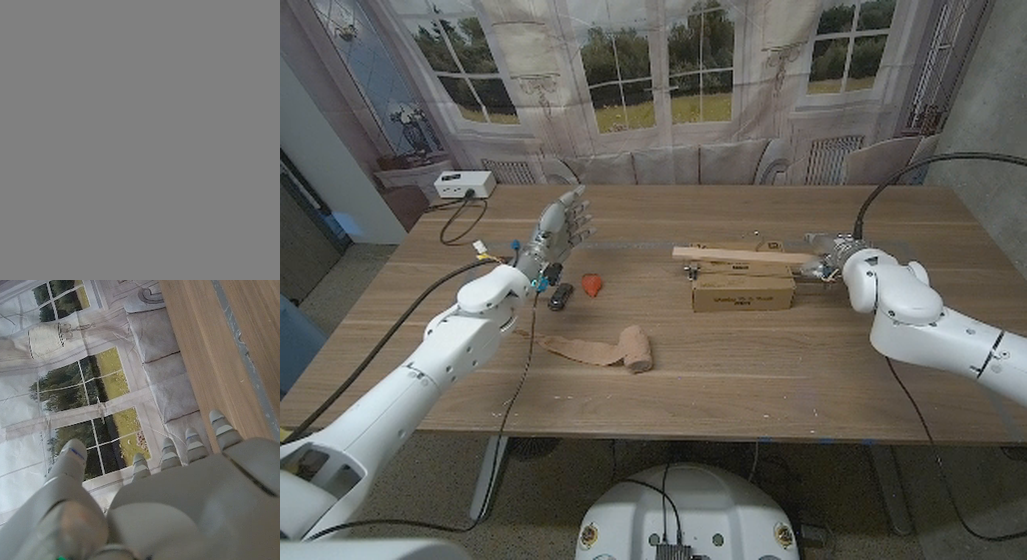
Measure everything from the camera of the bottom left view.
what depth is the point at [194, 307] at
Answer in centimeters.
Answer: Looking through the camera, the point at [194, 307] is about 37.1 centimeters away.
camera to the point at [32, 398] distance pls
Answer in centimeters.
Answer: In camera coordinates, the point at [32, 398] has a depth of 51.8 centimeters.
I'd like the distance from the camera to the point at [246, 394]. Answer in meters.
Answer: From the viewpoint of this photo, the point at [246, 394] is 0.266 meters away.
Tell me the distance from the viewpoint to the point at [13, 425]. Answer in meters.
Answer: The point at [13, 425] is at a depth of 0.481 meters.
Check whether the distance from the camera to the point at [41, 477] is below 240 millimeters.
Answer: no
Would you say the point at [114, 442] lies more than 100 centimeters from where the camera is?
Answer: no
